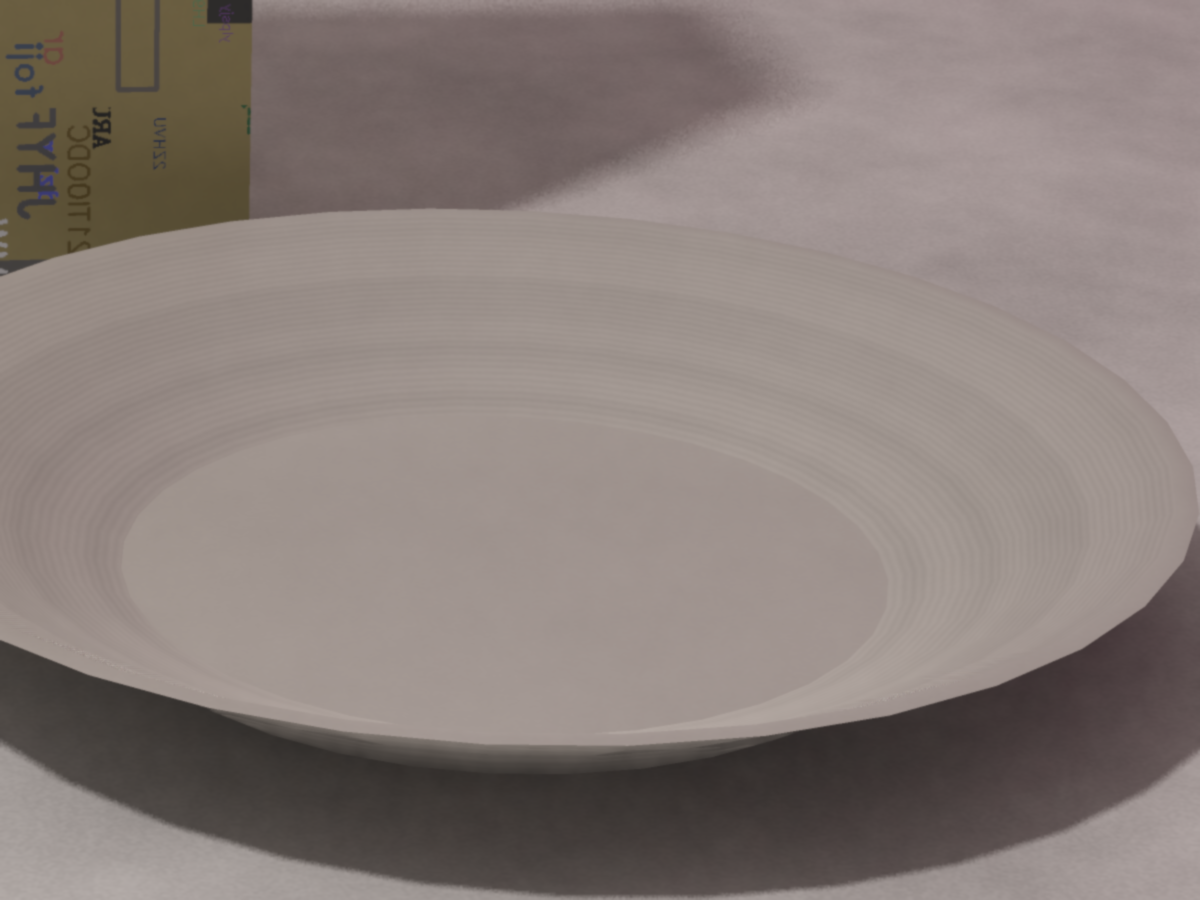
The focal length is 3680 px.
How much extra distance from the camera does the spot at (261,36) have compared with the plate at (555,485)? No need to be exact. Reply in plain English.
Subtracting the depth of the plate at (555,485) from that of the spot at (261,36) gives 22 cm.
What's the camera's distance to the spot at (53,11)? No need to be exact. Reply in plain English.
Relative to the camera, the spot at (53,11) sits at a depth of 59 cm.
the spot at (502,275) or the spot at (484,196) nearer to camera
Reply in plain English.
Comparing the spot at (502,275) with the spot at (484,196), the nearer to the camera is the spot at (502,275).
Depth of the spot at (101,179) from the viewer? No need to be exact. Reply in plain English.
The depth of the spot at (101,179) is 60 cm.
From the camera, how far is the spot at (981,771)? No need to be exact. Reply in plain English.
The picture puts the spot at (981,771) at a depth of 47 cm.
